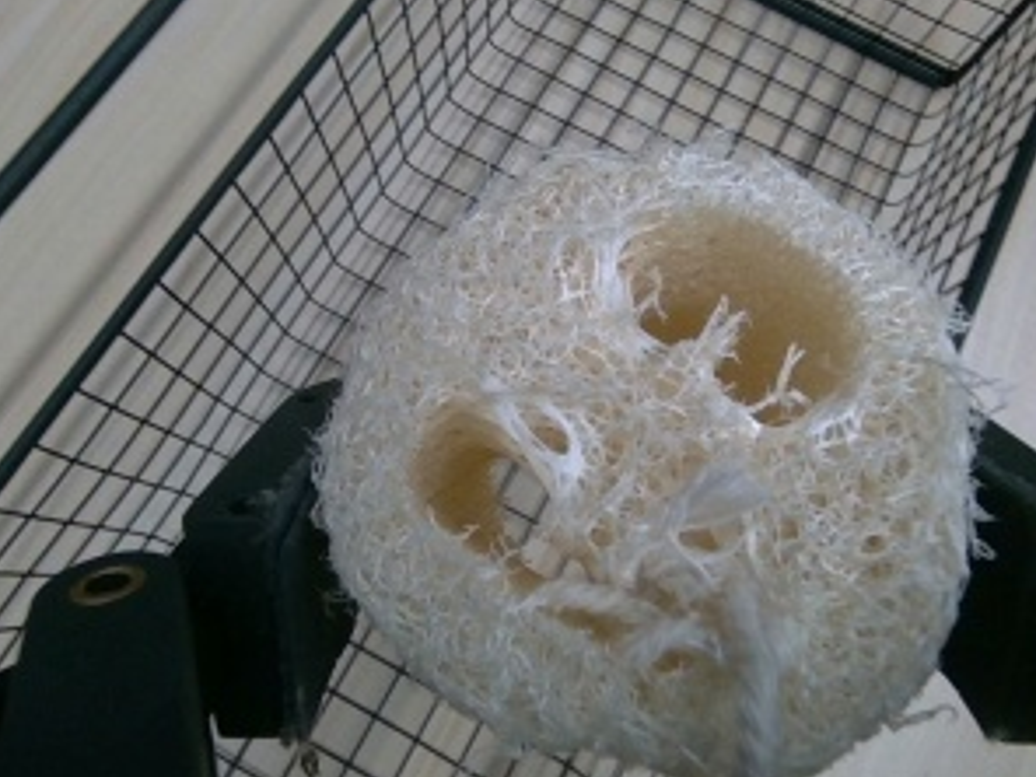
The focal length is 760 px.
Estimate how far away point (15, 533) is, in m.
0.194
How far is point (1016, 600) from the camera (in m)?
0.072
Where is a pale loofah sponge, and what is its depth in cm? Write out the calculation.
Location: (624, 362)
Opposite edges: (579, 748), (736, 167)
Span in pixels = sqrt((736 - 579)**2 + (748 - 167)**2) = 602 px
Actual span ~ 5.7 cm
Depth = focal length * actual span / span in pixels = 760 * 5.7 / 602 = 7.2 cm
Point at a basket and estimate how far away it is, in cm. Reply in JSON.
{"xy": [873, 68], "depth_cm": 26.3}
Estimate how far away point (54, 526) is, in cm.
20.6
